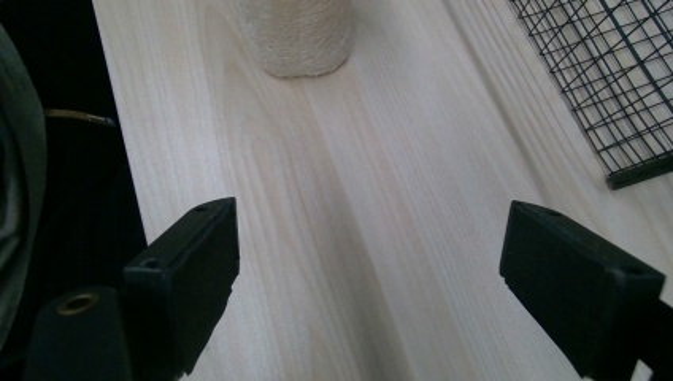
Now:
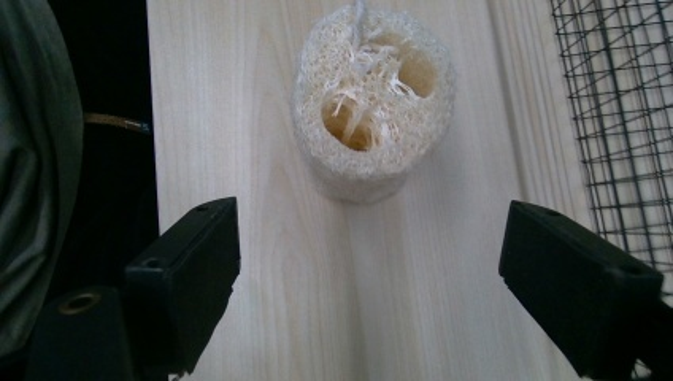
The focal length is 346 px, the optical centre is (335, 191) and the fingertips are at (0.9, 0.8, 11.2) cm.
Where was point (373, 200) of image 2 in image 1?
[326, 71]
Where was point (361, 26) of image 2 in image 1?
out of view
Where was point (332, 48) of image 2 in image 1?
out of view
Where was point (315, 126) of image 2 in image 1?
out of view
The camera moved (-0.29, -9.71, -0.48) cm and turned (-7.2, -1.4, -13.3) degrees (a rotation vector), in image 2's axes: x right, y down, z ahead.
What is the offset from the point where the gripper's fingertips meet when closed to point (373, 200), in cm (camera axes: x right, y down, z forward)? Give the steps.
Match in image 1: (326, 71)
Lens distortion: small
Without the rotation = (326, 71) rotated by (7.2, 1.4, 13.3) degrees = (369, 22)
Parallax in y = 22 − 200 = -178 px
Pixels from centre = 22 − 191 = -169 px
Depth = (focal length × move down − pixels from centre × move ahead) ÷ parallax = (346 × (-9.71) − (-169) × (-0.48)) ÷ (-178) = (-3359.66 − 81.12) ÷ (-178) = -3440.78 ÷ (-178) = 19.3 cm
Right of the camera = (x − centre x) × depth ÷ focal length = (373 − 335) × 19.3 ÷ 346 = 2.1 cm
Down from the camera = (y − centre y) × depth ÷ focal length = (200 − 191) × 19.3 ÷ 346 = 0.5 cm
Offset = (right, down, depth) − fingertips = (2.1, 0.5, 19.3) − (0.9, 0.8, 11.2) = (1.2, -0.3, 8.1) cm
Between the fingers? no
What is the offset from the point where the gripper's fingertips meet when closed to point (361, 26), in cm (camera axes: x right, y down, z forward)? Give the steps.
Match in image 1: out of view, so can't triangulate
Estimated depth ≈ 12.0 cm
Right of the camera = (x − centre x) × depth ÷ focal length = (361 − 335) × 12.0 ÷ 346 = 0.9 cm
Down from the camera = (y − centre y) × depth ÷ focal length = (26 − 191) × 12.0 ÷ 346 = -5.7 cm
Offset = (right, down, depth) − fingertips = (0.9, -5.7, 12.0) − (0.9, 0.8, 11.2) = (0.0, -6.5, 0.8) cm
Between the fingers? no
